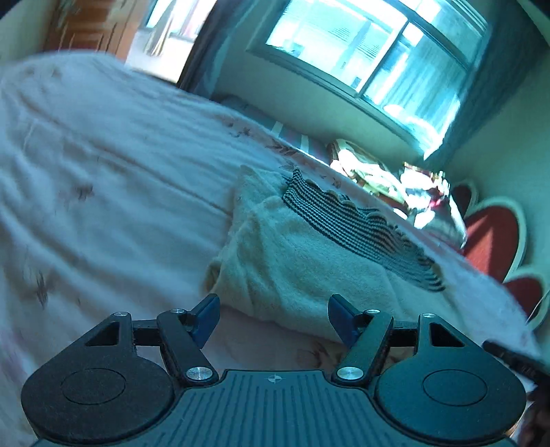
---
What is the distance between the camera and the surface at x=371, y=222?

41.5 centimetres.

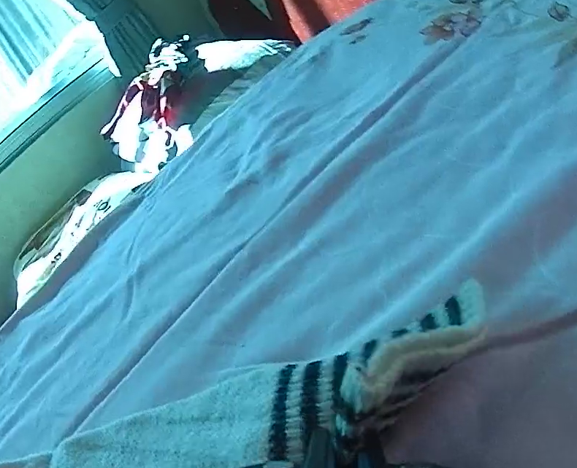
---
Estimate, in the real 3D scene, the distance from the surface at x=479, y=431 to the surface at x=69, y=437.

20.8 centimetres.

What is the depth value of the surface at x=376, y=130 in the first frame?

178.7 centimetres.

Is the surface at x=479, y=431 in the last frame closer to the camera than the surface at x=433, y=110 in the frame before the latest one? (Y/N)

Y.

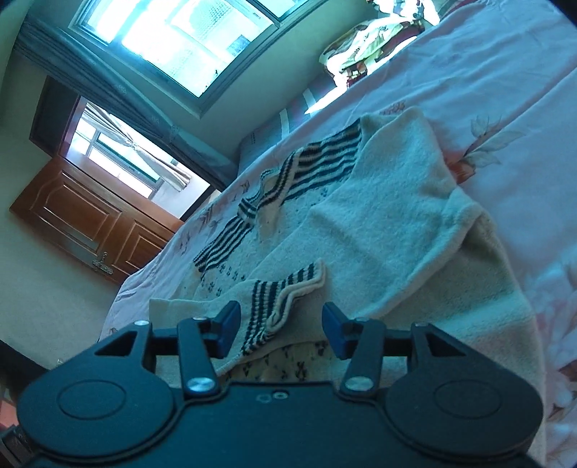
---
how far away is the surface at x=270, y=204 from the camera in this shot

33.9 centimetres.

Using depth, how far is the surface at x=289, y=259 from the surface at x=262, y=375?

11.7 centimetres.

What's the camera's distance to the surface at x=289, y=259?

27.1 centimetres.

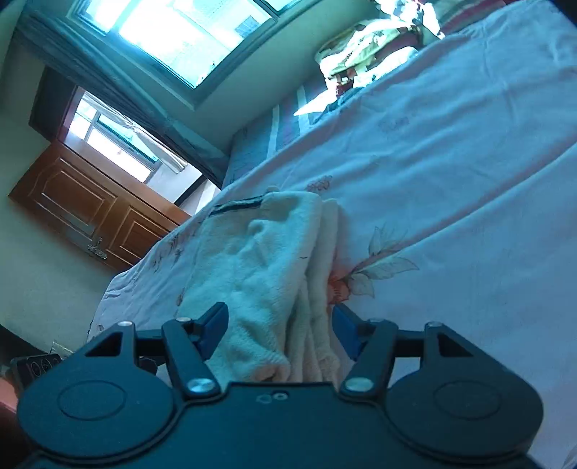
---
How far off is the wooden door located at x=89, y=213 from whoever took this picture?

198.0 centimetres.

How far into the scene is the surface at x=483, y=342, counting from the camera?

11.9 centimetres.

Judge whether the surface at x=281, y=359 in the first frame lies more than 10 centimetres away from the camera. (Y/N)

Y.

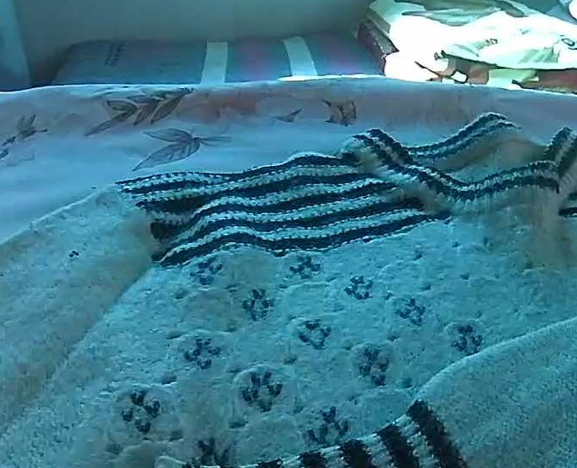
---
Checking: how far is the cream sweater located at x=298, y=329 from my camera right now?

21.2 centimetres.

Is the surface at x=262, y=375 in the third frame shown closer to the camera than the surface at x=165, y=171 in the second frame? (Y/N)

Y.

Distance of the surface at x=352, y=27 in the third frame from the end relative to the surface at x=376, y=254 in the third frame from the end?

185.5 centimetres.

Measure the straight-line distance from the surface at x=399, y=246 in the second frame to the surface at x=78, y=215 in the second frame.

145.0 centimetres.

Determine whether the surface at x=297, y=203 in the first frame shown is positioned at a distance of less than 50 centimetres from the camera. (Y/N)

Y.

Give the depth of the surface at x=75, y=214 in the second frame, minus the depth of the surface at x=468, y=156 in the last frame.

125.0 centimetres.

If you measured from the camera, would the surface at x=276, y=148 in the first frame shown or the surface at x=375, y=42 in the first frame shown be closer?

The surface at x=276, y=148 in the first frame shown.

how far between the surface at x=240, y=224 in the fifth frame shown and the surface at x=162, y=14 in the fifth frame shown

166.1 centimetres.

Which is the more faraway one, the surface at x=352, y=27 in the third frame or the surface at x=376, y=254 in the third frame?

The surface at x=352, y=27 in the third frame.

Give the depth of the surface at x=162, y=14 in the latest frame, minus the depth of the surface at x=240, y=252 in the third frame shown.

139.7 centimetres.

